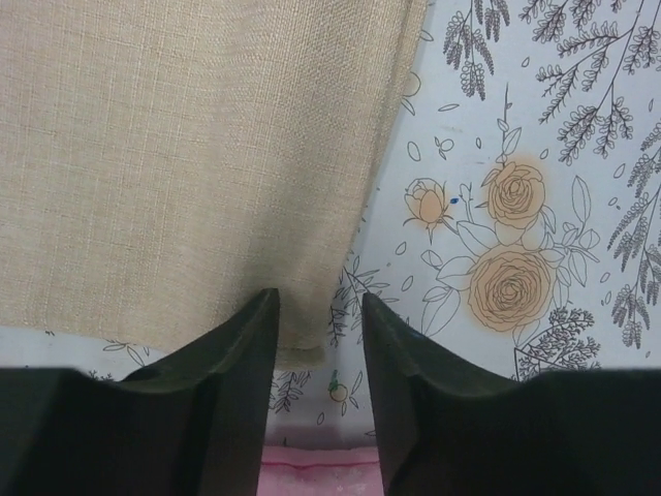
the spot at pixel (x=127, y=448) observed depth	43 millimetres
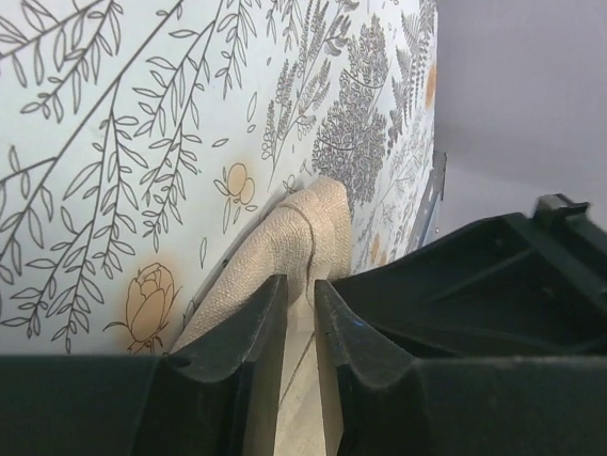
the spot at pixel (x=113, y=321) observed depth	91 millimetres
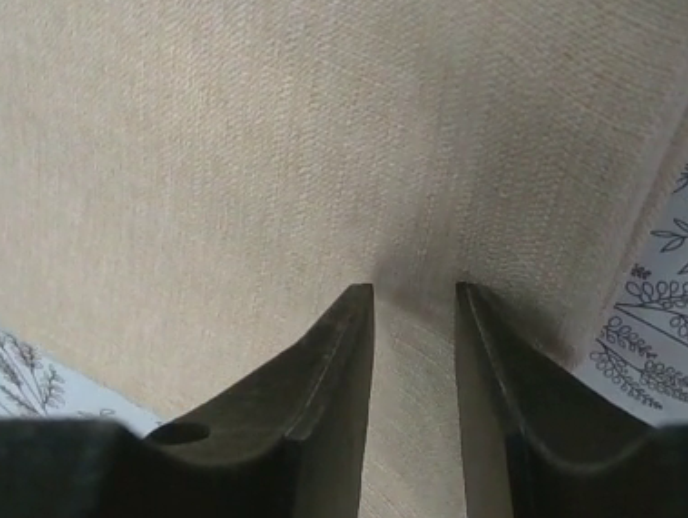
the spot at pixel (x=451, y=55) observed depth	123 millimetres
